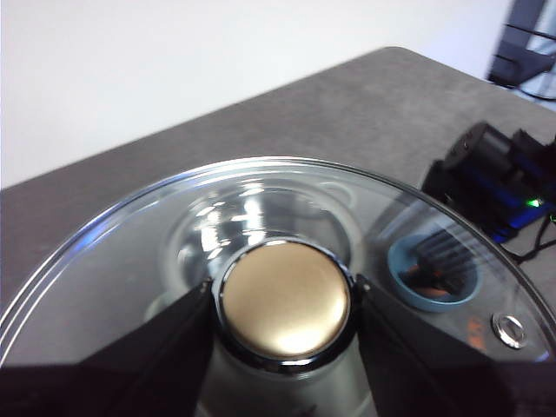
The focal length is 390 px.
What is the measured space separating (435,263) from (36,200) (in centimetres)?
77.5

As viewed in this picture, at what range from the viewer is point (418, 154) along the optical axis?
0.800m

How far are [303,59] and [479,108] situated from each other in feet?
1.424

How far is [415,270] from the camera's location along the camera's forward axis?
0.197 metres

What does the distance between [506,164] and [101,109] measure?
71.4 cm

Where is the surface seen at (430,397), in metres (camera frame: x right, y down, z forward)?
(0.028, 0.036, 0.076)

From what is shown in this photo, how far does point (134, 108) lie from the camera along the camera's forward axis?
0.818 m

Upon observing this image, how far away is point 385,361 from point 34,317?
0.463ft

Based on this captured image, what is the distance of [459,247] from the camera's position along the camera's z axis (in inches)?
7.47

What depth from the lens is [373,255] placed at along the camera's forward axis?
0.204 m

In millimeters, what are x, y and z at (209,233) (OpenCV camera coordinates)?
(-37, 12, 196)

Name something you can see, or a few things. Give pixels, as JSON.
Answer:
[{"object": "glass lid", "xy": [131, 261]}, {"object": "plate", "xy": [408, 290]}]

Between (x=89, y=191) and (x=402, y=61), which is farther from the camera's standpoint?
(x=402, y=61)

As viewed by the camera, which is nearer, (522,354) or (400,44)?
(522,354)

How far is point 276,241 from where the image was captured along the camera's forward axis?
120 millimetres

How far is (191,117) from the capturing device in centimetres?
90.9

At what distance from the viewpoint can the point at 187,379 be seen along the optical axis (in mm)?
99

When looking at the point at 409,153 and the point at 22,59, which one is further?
the point at 409,153
